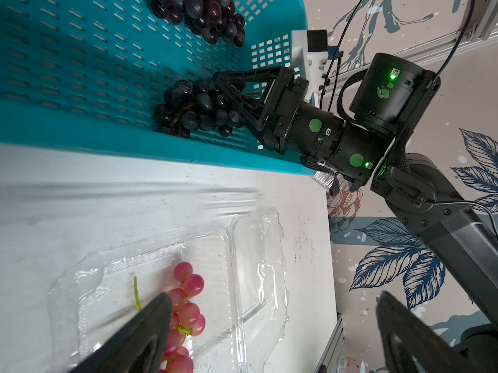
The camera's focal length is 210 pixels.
The distance from the camera to the teal perforated basket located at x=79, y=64 is 165 millimeters.
The lateral shift required before the jaws line up with the teal perforated basket is 152 millimeters to the left.
Looking through the wrist camera, the vertical separation between the gripper's forward line and the teal perforated basket is 91 millimeters up.
